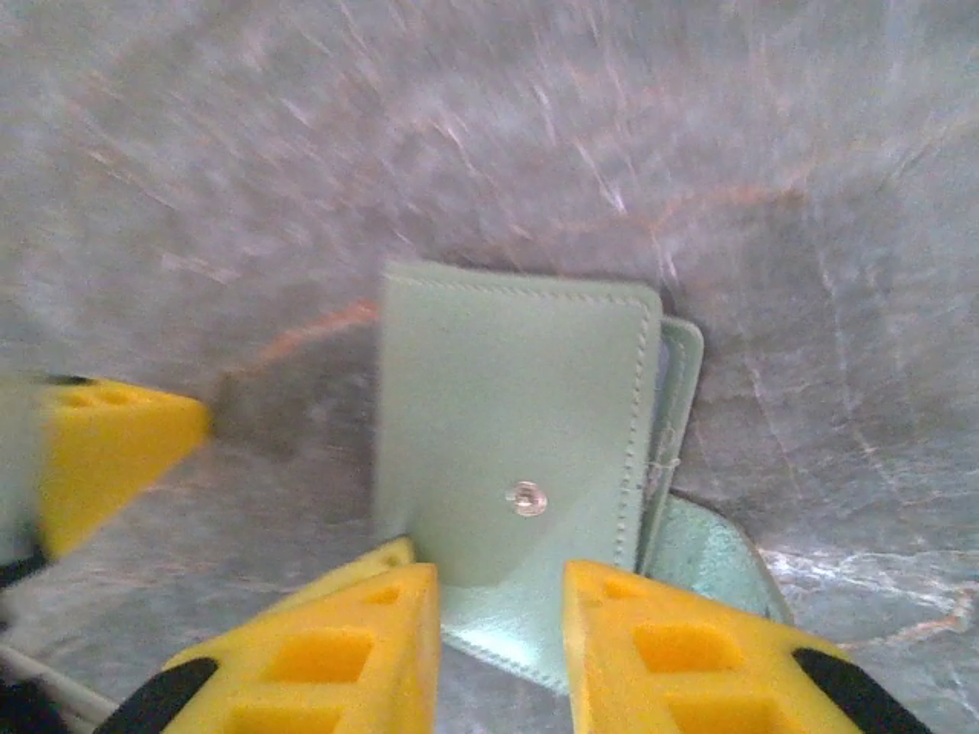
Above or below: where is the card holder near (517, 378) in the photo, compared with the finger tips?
In the photo, the card holder near (517, 378) is above the finger tips.
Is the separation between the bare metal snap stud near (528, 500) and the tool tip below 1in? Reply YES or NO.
NO.
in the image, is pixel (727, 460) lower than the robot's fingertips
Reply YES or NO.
NO.
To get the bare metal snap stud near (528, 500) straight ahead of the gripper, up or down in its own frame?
The gripper should go down.
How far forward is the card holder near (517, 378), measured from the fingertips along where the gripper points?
2.1in from the fingertips.
